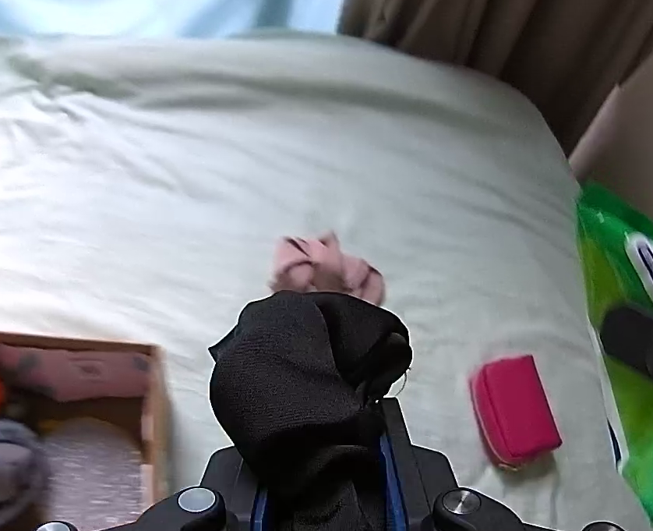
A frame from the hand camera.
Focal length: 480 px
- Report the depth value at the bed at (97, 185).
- 50.1 cm.
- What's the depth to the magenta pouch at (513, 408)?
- 40.5 cm.
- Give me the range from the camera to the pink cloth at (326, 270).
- 44.8 cm.
